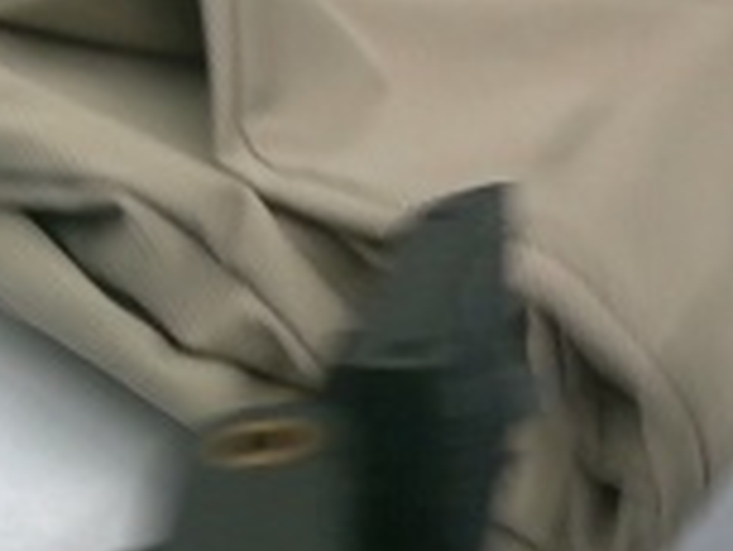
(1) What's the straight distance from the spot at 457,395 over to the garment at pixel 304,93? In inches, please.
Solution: 5.9 in
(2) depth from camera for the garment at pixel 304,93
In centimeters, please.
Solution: 22.1 cm
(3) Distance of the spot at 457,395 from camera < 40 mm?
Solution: No
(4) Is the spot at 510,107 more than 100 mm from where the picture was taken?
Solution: Yes
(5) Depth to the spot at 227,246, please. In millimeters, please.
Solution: 165 mm
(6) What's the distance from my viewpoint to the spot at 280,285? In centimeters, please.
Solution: 16.9 cm
